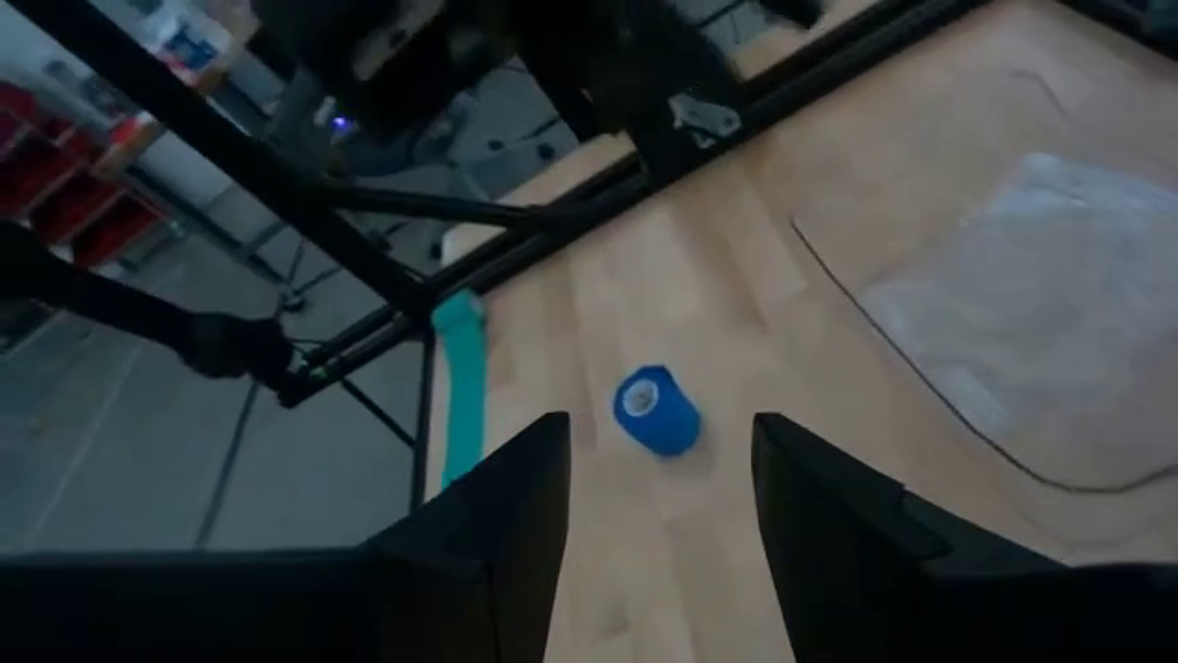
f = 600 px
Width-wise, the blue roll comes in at 2.0 inches.
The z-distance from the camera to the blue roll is 17.4 inches.
